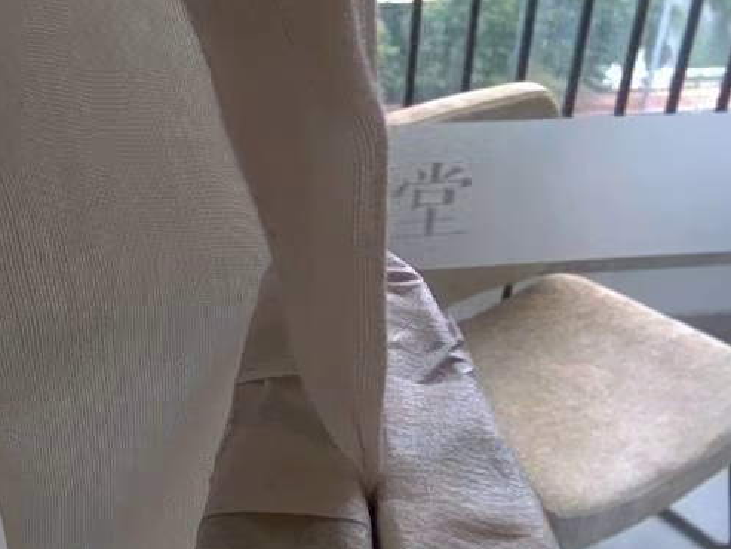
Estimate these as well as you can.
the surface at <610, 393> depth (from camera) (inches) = 66.9
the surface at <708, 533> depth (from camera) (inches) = 77.0
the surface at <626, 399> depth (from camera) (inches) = 66.3
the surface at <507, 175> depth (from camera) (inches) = 16.9
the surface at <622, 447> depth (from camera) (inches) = 62.1
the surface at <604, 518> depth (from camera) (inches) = 57.6
